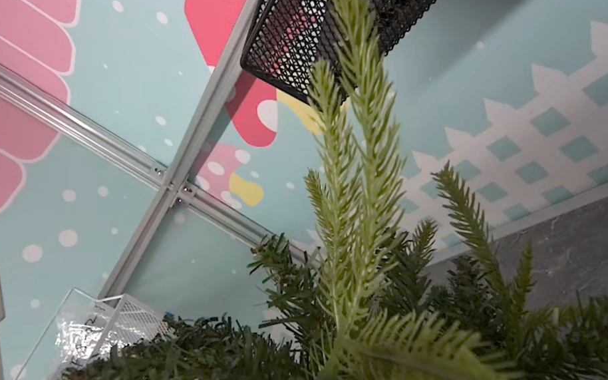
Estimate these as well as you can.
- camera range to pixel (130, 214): 82 centimeters.
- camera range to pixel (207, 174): 84 centimeters.
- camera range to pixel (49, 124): 82 centimeters.
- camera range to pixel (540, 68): 48 centimeters.
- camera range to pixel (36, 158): 79 centimeters.
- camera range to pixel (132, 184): 85 centimeters.
